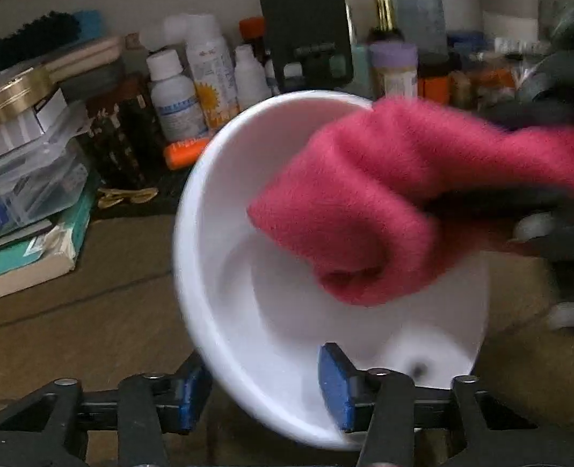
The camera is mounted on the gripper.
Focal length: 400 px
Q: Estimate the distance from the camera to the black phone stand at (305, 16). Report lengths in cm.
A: approximately 28.2 centimeters
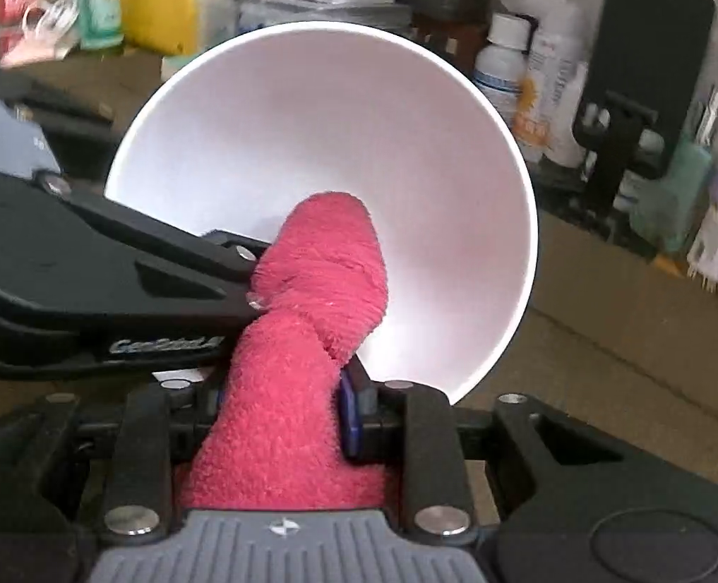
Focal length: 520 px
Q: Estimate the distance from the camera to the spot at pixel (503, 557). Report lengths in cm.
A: approximately 5.4 centimeters
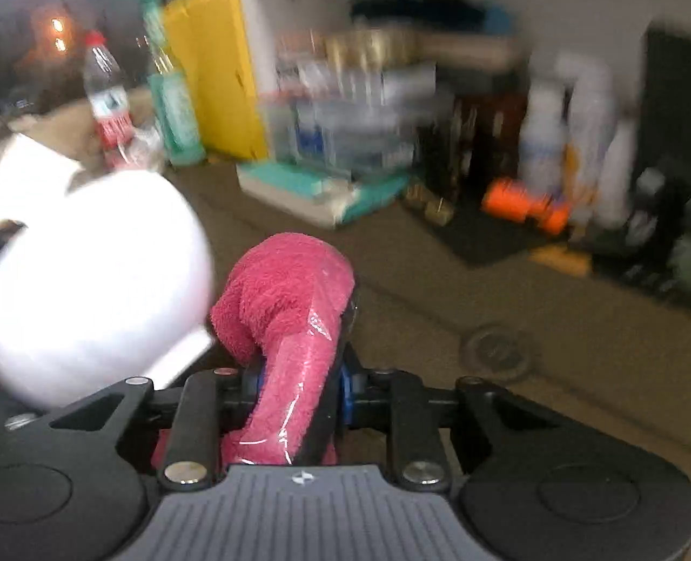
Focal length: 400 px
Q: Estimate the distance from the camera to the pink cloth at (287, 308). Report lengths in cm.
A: approximately 12.5 centimeters
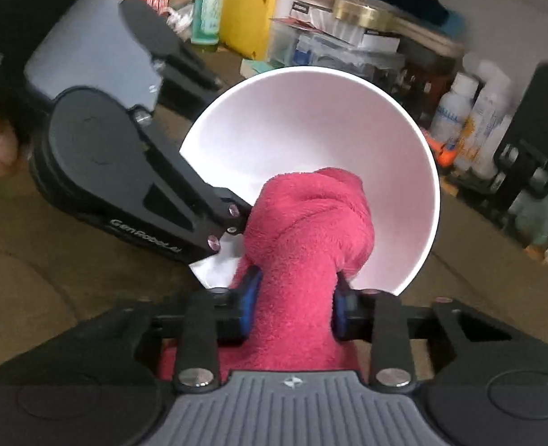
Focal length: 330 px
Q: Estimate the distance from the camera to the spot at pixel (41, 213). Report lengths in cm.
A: approximately 20.2 centimeters
